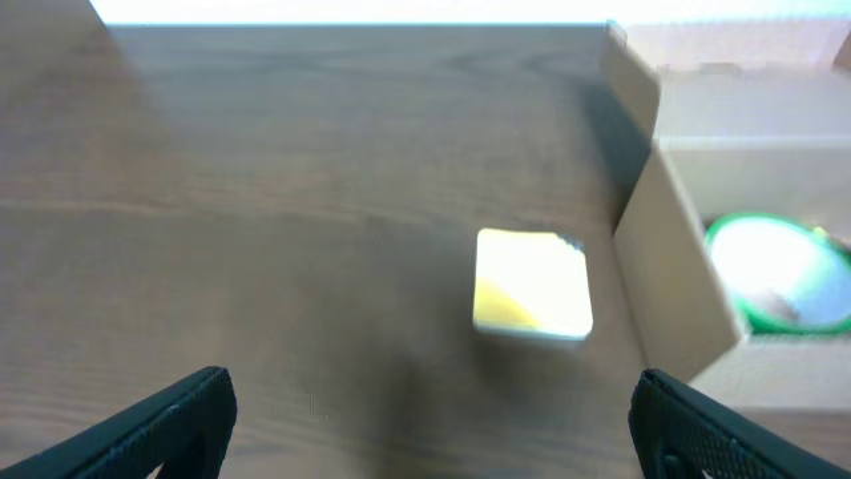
Moving 10 centimetres along the pointing direction, do the gripper's fingertips overshoot the box at 746,127?
(A) No
(B) Yes
A
which direction should the gripper slide sideways so it gets farther from the green tape roll at 781,265?
(A) left
(B) right
A
Is advancing the gripper 47 centimetres too little to take its fingertips up to the green tape roll at 781,265?
(A) No
(B) Yes
A
which way from the box at 746,127 is the gripper in the image, left or right?
(A) left
(B) right
A
